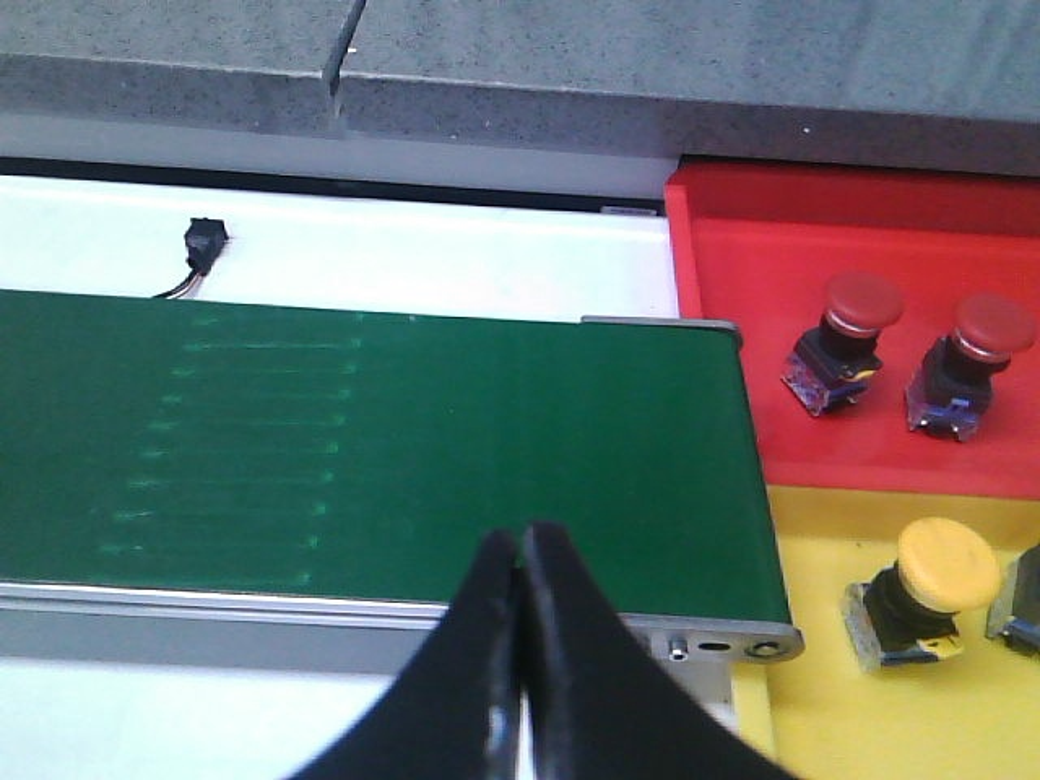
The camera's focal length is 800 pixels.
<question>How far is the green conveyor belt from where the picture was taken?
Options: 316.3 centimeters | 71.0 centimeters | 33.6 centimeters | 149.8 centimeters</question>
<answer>33.6 centimeters</answer>
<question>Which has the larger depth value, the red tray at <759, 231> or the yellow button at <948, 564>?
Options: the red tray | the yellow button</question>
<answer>the red tray</answer>
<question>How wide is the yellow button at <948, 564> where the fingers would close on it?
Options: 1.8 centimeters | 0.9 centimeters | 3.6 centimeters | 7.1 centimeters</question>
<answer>3.6 centimeters</answer>
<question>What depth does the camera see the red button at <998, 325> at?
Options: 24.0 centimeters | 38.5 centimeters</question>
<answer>38.5 centimeters</answer>
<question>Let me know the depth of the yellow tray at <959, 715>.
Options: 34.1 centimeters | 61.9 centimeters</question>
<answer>34.1 centimeters</answer>
